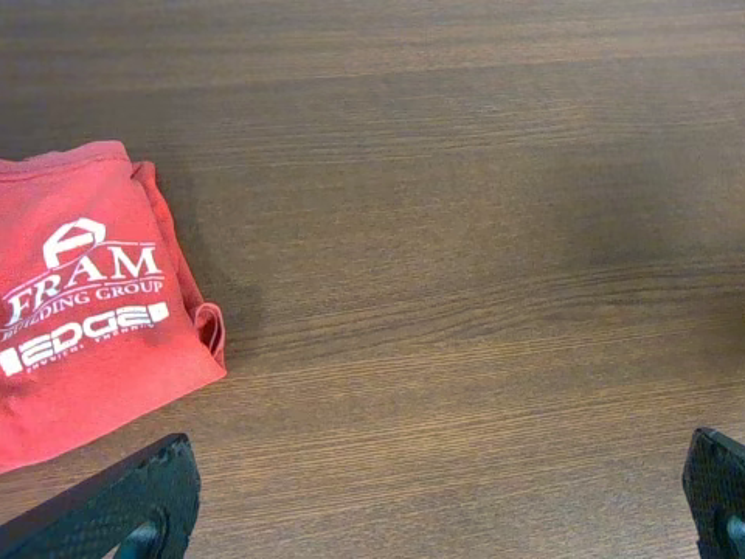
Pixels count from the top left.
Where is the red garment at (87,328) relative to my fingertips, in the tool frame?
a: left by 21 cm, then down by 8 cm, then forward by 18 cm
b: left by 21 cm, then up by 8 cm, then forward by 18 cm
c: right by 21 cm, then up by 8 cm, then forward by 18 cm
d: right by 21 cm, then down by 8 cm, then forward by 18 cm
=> a
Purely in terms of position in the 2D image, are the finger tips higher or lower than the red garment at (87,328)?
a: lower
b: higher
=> a
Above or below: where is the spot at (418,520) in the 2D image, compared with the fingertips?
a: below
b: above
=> a
